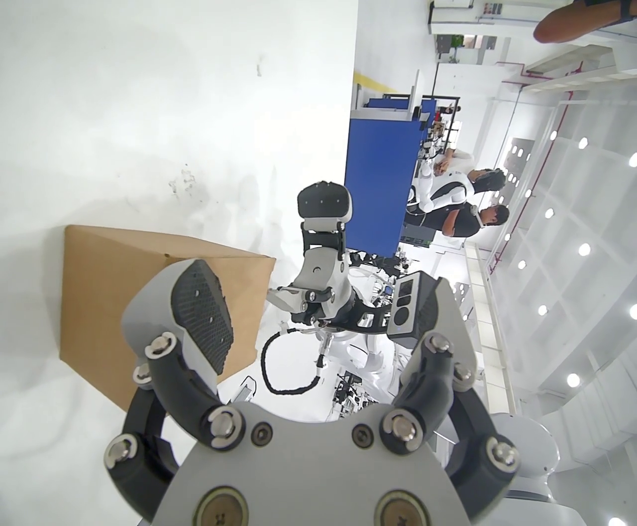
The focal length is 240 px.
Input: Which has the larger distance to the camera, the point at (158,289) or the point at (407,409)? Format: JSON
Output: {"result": "point at (158,289)"}
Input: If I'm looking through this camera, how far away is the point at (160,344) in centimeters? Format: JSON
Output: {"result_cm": 7}
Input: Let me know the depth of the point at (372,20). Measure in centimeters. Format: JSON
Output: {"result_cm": 225}
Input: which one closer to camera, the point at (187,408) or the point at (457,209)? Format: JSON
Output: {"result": "point at (187,408)"}
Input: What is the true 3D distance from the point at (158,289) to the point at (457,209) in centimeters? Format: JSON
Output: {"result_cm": 249}
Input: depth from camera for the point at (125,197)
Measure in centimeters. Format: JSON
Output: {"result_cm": 14}
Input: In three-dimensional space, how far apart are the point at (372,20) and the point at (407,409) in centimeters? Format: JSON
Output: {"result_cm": 344}
